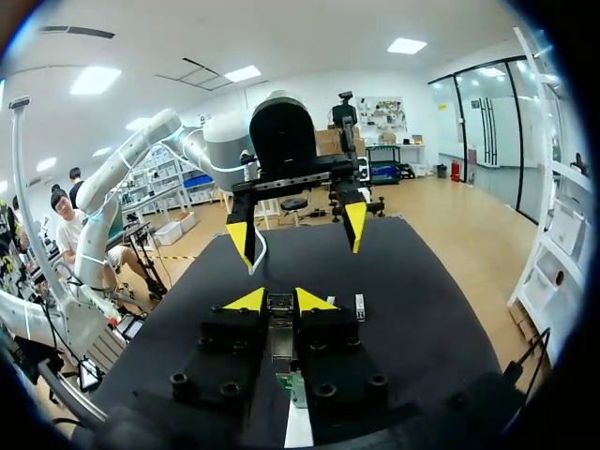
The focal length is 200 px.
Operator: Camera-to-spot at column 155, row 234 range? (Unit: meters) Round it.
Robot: It's roughly 2.51 meters from the lens.
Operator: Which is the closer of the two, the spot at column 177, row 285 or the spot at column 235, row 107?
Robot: The spot at column 177, row 285 is closer to the camera.
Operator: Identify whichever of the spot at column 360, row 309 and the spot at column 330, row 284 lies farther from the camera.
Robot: It would be the spot at column 330, row 284.
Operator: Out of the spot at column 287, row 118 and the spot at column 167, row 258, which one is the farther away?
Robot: I think the spot at column 167, row 258.
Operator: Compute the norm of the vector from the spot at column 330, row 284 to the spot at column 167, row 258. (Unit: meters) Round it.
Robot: Roughly 2.44 meters.
